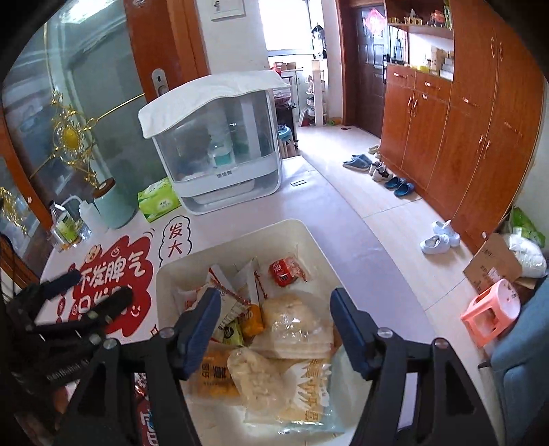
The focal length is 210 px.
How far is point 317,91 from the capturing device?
2.364 m

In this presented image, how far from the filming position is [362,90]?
2194 mm

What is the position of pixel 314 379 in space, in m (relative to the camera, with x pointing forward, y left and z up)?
(0.196, -0.044, -0.163)

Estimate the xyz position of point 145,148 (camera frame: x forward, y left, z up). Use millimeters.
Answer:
(510, 394, 267)

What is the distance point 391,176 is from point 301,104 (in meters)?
1.838

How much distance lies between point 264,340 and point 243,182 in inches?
13.15

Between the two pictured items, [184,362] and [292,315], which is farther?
[292,315]

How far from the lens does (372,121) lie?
231.9cm

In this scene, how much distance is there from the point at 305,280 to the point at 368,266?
0.387 ft

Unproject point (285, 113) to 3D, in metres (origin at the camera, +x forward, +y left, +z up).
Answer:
(1.941, -0.107, 1.290)

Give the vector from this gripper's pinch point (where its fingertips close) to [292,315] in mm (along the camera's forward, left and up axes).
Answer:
(117, -21, -61)

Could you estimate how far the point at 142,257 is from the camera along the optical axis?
1.411 feet

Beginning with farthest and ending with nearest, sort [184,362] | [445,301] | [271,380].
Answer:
[445,301] → [271,380] → [184,362]

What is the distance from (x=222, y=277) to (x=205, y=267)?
3.3 cm

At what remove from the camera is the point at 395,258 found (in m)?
1.162

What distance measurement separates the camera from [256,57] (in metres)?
0.396

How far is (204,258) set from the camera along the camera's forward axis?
0.311 meters

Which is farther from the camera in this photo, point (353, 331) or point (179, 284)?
point (179, 284)

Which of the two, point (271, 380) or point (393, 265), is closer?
point (271, 380)

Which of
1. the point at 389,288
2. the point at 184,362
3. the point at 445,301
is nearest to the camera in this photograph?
the point at 184,362

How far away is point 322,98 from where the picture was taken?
244.7 centimetres

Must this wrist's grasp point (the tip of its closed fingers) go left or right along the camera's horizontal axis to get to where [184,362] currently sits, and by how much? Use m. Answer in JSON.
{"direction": "left", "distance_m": 0.037}

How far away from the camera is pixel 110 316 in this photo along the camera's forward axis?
0.104 m

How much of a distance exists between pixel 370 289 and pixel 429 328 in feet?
0.431

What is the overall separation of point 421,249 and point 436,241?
13.2 cm

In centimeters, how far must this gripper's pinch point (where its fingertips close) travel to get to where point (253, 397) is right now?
14.0

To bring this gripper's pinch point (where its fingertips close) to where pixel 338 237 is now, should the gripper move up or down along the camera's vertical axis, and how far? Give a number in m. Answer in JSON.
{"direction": "up", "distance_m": 0.035}
